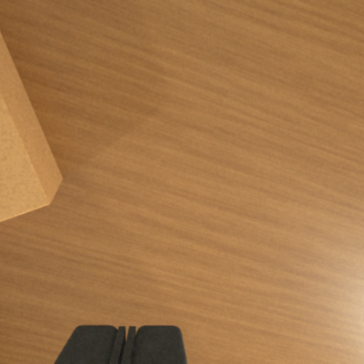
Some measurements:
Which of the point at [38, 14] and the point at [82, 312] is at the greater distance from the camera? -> the point at [82, 312]
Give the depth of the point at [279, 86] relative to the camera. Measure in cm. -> roughly 23.2 centimeters
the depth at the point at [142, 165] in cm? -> roughly 23.4 centimeters
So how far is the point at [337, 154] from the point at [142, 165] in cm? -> roughly 10.5 centimeters
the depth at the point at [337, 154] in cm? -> roughly 24.6 centimeters
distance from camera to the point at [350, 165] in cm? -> roughly 24.9 centimeters
